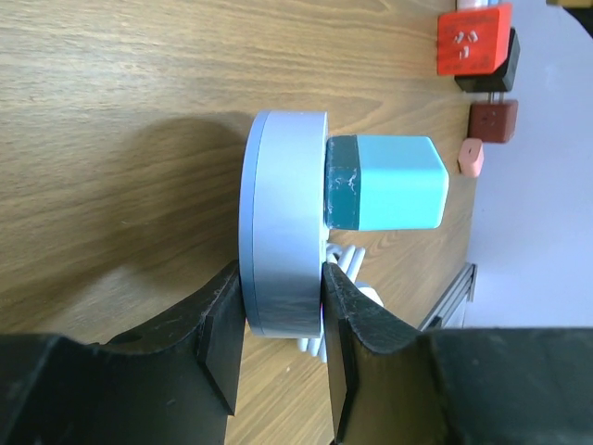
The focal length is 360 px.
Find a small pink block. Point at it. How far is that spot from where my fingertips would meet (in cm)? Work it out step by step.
Where the fingertips would meet: at (284, 267), depth ≈ 14.9 cm
Small pink block: at (470, 158), depth ≈ 53.0 cm
Forward = object depth − fingertip depth = 53.0 − 14.9 = 38.1 cm
Right of the fingertips ≈ 25.7 cm
Down from the fingertips ≈ -11.9 cm
Distance = √(forward² + right² + down²) = √(38.1² + 25.7² + (-11.9)²) = 47.5 cm
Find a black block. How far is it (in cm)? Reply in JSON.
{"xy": [497, 82], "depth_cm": 43.8}
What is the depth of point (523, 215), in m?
0.681
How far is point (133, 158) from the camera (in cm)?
14.6
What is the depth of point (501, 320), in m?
0.772
